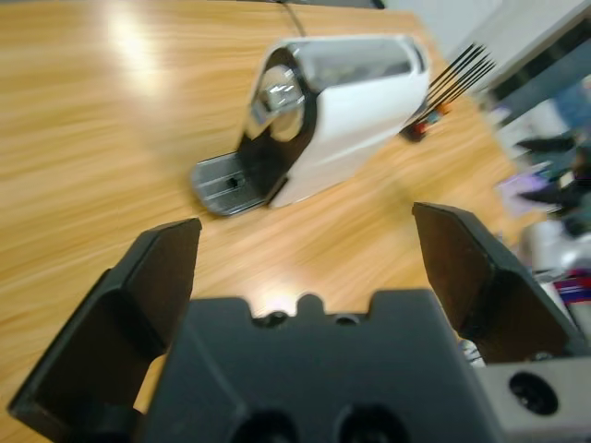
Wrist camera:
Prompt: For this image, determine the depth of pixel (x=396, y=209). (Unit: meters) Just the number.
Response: 0.559

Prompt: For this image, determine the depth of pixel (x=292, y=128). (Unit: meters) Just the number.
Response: 0.271

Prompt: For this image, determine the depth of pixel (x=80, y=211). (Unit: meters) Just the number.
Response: 0.312

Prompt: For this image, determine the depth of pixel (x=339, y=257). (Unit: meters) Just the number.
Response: 0.457

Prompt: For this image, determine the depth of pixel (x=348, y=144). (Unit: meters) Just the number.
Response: 0.323

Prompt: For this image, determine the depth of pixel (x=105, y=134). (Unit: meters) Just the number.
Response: 0.351

